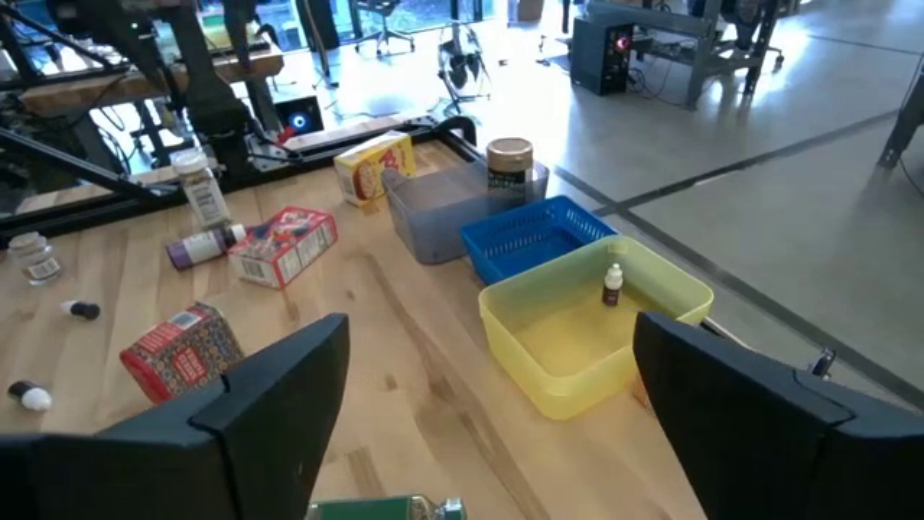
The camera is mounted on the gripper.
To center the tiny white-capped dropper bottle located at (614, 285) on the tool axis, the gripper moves 149 mm right and 141 mm down.
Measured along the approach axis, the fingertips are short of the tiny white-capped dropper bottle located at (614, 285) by 350 mm.
